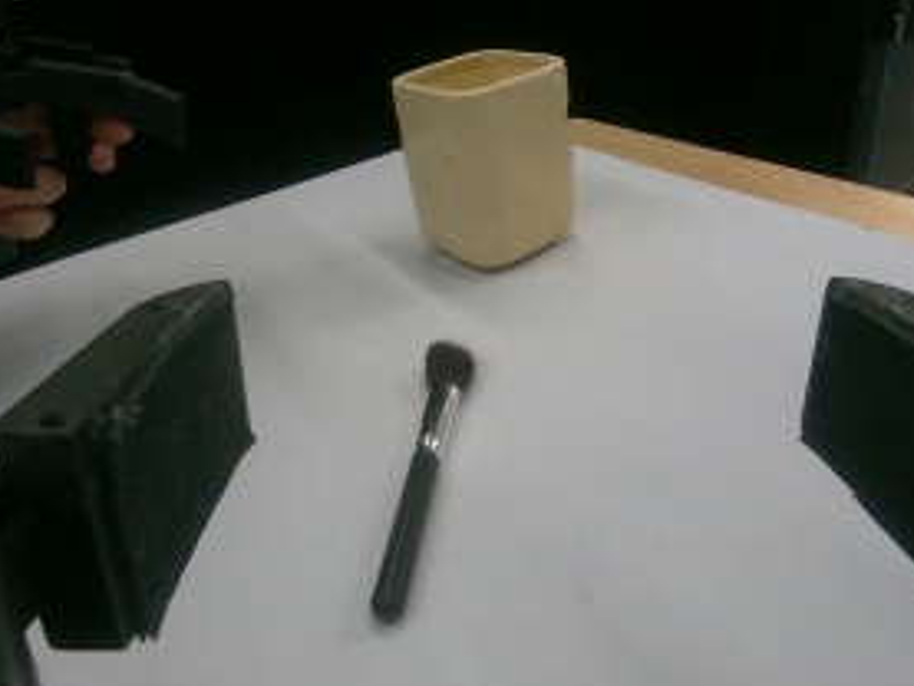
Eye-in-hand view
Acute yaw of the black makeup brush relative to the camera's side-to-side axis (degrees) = 83
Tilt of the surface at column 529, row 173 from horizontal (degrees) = 88
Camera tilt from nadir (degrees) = 59
